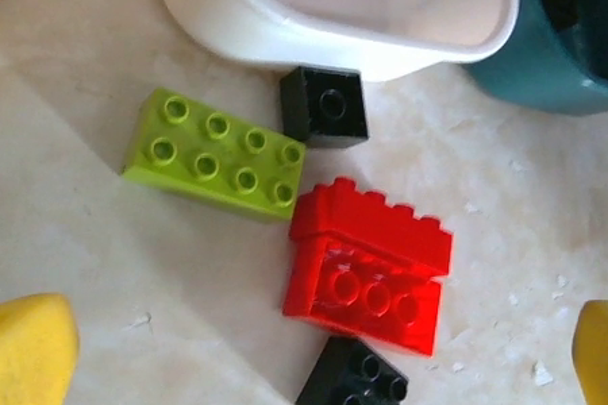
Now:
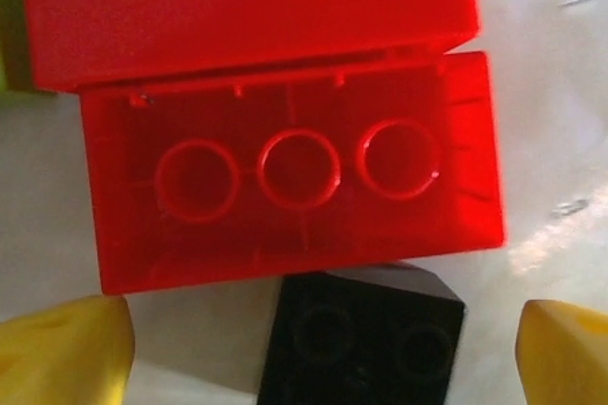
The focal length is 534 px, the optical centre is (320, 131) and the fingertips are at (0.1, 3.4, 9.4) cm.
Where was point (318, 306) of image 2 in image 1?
[370, 354]
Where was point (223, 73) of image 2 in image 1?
[368, 250]
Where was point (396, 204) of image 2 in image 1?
[400, 327]
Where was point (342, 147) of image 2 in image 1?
[392, 296]
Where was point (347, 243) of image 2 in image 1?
[384, 334]
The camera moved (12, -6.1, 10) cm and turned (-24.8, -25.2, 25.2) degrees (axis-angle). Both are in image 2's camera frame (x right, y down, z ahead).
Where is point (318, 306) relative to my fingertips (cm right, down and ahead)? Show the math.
In image 1: (370, 354)
Lens distortion: small
Corrected for the turn = (370, 354) rotated by (24.8, 25.2, -25.2) degrees = (670, 29)
Parallax in x = 670 - 318 = 352 px
Pixels from centre = 670 - 320 = 350 px
Depth = (focal length × move right - pixels from centre × move ahead) / parallax = (534 × 12 - 350 × 10) / 352 = (6408 - 3500) / 352 = 2908 / 352 = 8.3 cm
Right of the camera = (x - centre x) × depth / focal length = (318 - 320) × 8.3 / 534 = 0.0 cm
Down from the camera = (y - centre y) × depth / focal length = (306 - 131) × 8.3 / 534 = 2.7 cm
Offset = (right, down, depth) - fingertips = (0.0, 2.7, 8.3) - (0.1, 3.4, 9.4) = (-0.1, -0.7, -1.1) cm
Would closing now pinch that exact spot? maybe
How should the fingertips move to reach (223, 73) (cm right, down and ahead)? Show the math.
In image 1: (368, 250)
Lens distortion: small
Corrected for the turn = (368, 250) rotated by (24.8, 25.2, -25.2) degrees = (631, -78)
Parallax in x = 631 - 223 = 408 px
Pixels from centre = 631 - 320 = 311 px
Depth = (focal length × move right - pixels from centre × move ahead) / parallax = (534 × 12 - 311 × 10) / 408 = (6408 - 3110) / 408 = 3298 / 408 = 8.1 cm
Right of the camera = (x - centre x) × depth / focal length = (223 - 320) × 8.1 / 534 = -1.5 cm
Down from the camera = (y - centre y) × depth / focal length = (73 - 131) × 8.1 / 534 = -0.9 cm
Offset = (right, down, depth) - fingertips = (-1.5, -0.9, 8.1) - (0.1, 3.4, 9.4) = (-1.6, -4.3, -1.3) cm
Would closing now pinch that exact spot? no
